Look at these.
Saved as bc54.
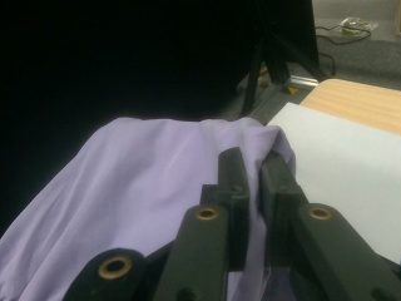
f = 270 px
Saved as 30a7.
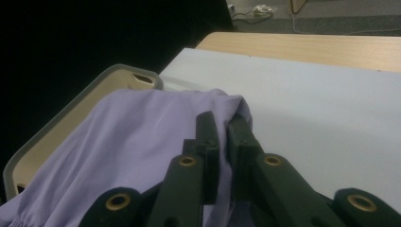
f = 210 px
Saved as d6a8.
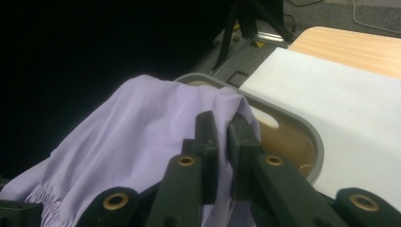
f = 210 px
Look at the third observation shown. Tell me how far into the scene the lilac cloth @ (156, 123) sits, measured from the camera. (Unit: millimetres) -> ~155 millimeters
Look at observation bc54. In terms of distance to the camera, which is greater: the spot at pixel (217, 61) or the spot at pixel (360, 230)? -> the spot at pixel (217, 61)
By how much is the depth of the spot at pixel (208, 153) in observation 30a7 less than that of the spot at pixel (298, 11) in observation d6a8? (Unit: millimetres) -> 1367 millimeters
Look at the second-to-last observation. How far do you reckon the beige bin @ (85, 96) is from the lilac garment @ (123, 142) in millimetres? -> ~319 millimeters
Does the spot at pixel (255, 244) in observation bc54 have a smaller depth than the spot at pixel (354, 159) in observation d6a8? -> yes
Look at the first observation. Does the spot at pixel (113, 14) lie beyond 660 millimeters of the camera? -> yes
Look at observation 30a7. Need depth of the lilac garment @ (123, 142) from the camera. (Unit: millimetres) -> ~154 millimeters
